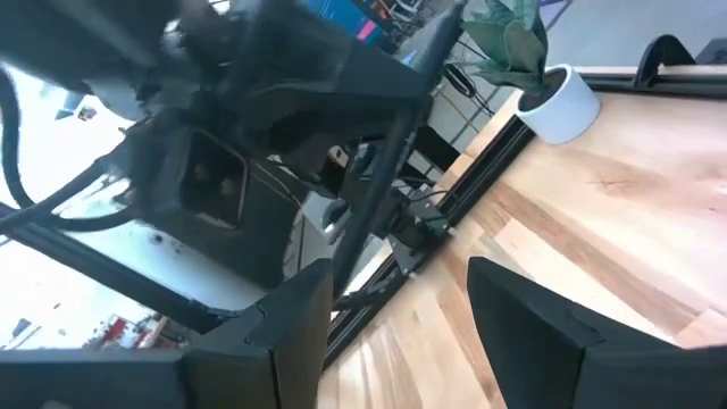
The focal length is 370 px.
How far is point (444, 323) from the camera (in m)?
0.539
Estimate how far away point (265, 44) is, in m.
0.154
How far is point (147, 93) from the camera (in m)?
0.189
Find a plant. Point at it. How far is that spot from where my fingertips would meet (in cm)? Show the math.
Where the fingertips would meet: pixel (400, 269), depth: about 10.9 cm
Plant: pixel (506, 30), depth: about 47.6 cm
Ahead = object depth - fingertip depth = 47.6 - 10.9 = 36.7 cm
Right of the fingertips: about 17.3 cm
Down from the fingertips: about -24.8 cm
Straight-line distance = sqrt(ahead^2 + right^2 + down^2) = sqrt(36.7^2 + 17.3^2 + (-24.8)^2) = 47.6 cm
